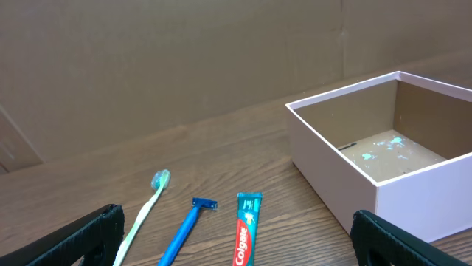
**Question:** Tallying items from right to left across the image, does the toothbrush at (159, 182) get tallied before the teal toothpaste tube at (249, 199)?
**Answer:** no

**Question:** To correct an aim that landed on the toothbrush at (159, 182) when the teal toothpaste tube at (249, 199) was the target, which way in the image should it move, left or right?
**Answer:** right

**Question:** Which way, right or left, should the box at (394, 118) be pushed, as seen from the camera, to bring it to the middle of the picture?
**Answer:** left

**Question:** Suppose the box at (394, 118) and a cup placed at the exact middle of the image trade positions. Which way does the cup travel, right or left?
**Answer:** right

